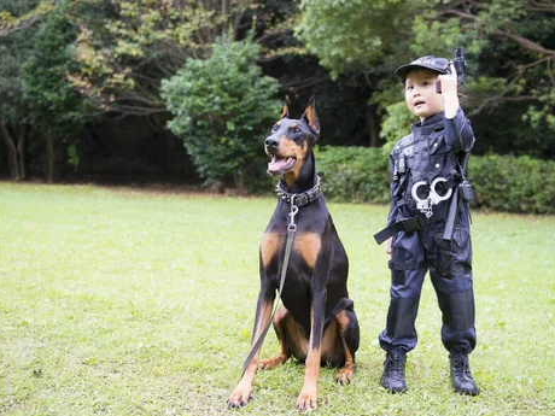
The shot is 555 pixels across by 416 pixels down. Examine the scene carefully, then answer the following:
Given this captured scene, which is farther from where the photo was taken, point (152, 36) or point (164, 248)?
point (152, 36)

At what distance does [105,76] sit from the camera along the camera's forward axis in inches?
781

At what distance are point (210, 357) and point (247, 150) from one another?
14.0 metres

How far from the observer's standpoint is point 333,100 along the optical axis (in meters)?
21.1

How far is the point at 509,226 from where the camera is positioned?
1263 cm

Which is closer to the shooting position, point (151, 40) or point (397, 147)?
point (397, 147)

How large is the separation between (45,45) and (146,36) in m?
3.69

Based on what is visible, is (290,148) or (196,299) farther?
(196,299)

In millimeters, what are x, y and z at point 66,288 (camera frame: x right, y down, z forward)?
(-2162, 831, 6133)

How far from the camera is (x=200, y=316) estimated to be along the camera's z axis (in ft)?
17.7

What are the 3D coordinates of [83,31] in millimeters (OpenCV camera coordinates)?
(-6080, -5540, 18656)

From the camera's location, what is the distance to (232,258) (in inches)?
325

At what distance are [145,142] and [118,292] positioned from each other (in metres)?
24.5

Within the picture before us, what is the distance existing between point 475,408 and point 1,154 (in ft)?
96.8

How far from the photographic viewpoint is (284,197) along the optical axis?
11.9ft

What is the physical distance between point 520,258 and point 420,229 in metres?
5.96

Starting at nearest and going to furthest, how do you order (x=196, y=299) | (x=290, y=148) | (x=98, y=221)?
(x=290, y=148)
(x=196, y=299)
(x=98, y=221)

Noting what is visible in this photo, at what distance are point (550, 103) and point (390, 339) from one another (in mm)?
12672

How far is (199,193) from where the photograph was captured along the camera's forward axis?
66.9 ft

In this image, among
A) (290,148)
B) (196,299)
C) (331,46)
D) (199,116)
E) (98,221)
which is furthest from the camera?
(199,116)

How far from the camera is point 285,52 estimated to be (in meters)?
18.7

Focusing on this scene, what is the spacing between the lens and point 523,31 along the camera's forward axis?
53.3 feet

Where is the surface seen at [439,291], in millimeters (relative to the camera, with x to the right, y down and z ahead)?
(1024, 525, 3671)
